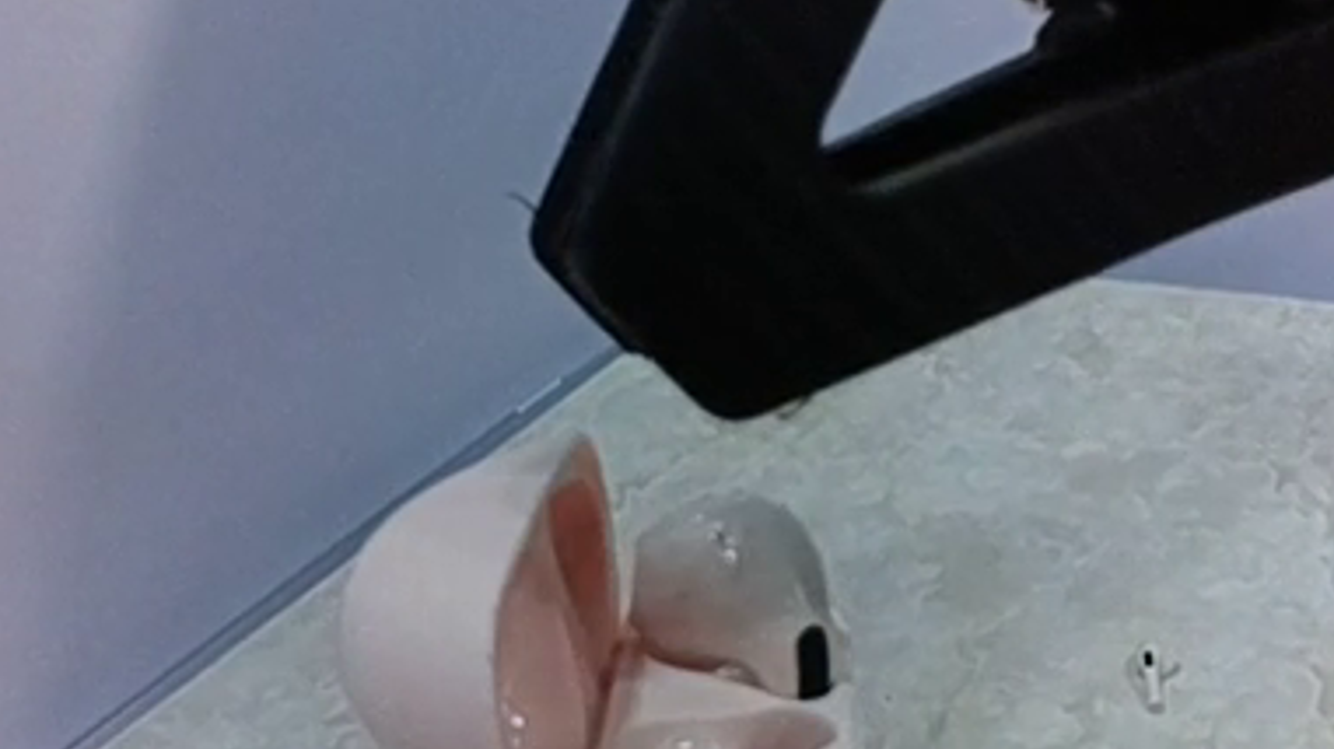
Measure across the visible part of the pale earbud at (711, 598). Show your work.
Actual size ≈ 1.6 cm
Opposite edges: (635, 598), (828, 598)
Apparent size = 828 - 635 = 193 px
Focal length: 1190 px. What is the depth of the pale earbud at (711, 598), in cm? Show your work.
Distance = focal length × actual size / apparent size = 1190 × 1.6 / 193 = 9.9 cm
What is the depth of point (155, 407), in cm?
59.2
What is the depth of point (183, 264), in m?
0.60
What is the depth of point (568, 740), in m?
0.08
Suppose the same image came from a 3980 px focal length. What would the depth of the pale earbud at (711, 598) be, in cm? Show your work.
Distance = focal length × actual size / apparent size = 3980 × 1.6 / 193 = 33.0 cm
